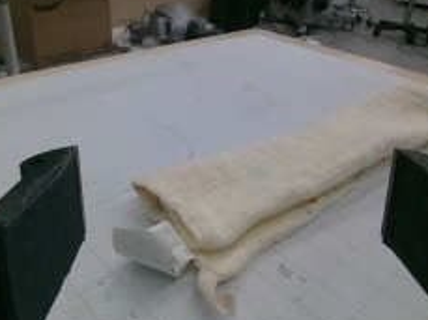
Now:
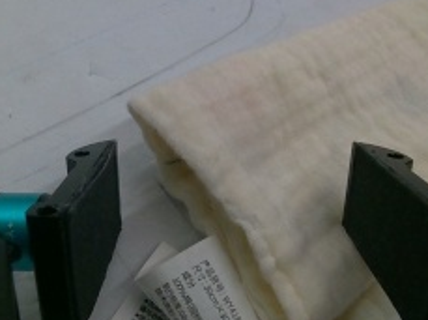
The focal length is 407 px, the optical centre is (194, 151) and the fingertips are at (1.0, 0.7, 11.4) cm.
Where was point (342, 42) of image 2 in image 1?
[228, 157]
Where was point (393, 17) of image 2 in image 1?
[254, 147]
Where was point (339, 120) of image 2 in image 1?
[228, 185]
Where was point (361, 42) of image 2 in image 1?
[238, 156]
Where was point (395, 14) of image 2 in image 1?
[256, 146]
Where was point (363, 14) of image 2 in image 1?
[241, 147]
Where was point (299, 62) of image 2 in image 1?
[206, 164]
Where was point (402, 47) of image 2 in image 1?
[257, 157]
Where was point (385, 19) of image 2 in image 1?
[251, 148]
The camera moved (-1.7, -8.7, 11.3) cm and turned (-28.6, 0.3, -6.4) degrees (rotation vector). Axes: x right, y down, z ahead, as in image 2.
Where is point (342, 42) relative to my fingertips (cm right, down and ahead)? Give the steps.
Same point in image 1: (228, 157)
Lens distortion: small
Corrected for the turn = (228, 157) rotated by (28.6, -0.3, 6.4) degrees = (242, -58)
Shift in x = 242 - 342 = -100 px
Pixels from centre = 242 - 194 = 48 px
Depth = (focal length * move right - pixels from centre * move ahead) / shift = (407 * (-1.7) - 48 * 11.3) / (-100) = (-691.9 - 542.4) / (-100) = -1234.3 / (-100) = 12.3 cm
Right of the camera = (x - centre x) * depth / focal length = (342 - 194) * 12.3 / 407 = 4.5 cm
Down from the camera = (y - centre y) * depth / focal length = (42 - 151) * 12.3 / 407 = -3.3 cm
Offset = (right, down, depth) - fingertips = (4.5, -3.3, 12.3) - (1.0, 0.7, 11.4) = (3.5, -4.0, 0.9) cm
Between the fingers? no
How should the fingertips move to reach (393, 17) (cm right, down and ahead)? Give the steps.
Same point in image 1: (254, 147)
Lens distortion: small
Corrected for the turn = (254, 147) rotated by (28.6, -0.3, 6.4) degrees = (273, -67)
Shift in x = 273 - 393 = -120 px
Pixels from centre = 273 - 194 = 79 px
Depth = (focal length * move right - pixels from centre * move ahead) / shift = (407 * (-1.7) - 79 * 11.3) / (-120) = (-691.9 - 892.7) / (-120) = -1584.6 / (-120) = 13.2 cm
Right of the camera = (x - centre x) * depth / focal length = (393 - 194) * 13.2 / 407 = 6.5 cm
Down from the camera = (y - centre y) * depth / focal length = (17 - 151) * 13.2 / 407 = -4.3 cm
Offset = (right, down, depth) - fingertips = (6.5, -4.3, 13.2) - (1.0, 0.7, 11.4) = (5.5, -5.0, 1.8) cm
Between the fingers? no
